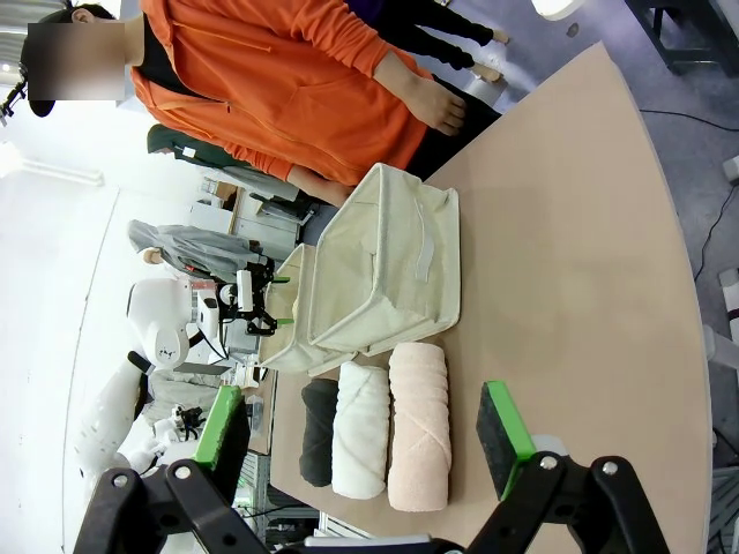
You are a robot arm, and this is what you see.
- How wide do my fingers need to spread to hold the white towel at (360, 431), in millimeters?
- The white towel at (360, 431) measures 87 millimeters across.
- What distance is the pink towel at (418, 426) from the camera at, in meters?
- In camera coordinates, the pink towel at (418, 426) has a depth of 0.491 meters.
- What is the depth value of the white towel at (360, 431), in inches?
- Looking through the camera, the white towel at (360, 431) is about 24.3 inches away.
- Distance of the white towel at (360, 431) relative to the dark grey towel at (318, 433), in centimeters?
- The estimated distance from the white towel at (360, 431) to the dark grey towel at (318, 433) is 17.2 centimeters.
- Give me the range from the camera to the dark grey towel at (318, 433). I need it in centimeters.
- The dark grey towel at (318, 433) is at a depth of 75.5 centimeters.
